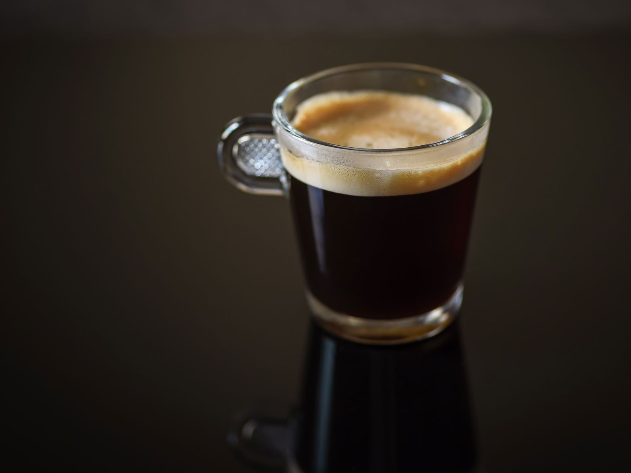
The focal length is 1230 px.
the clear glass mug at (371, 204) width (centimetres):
5.9
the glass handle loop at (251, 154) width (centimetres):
1.9
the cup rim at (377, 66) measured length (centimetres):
6.3
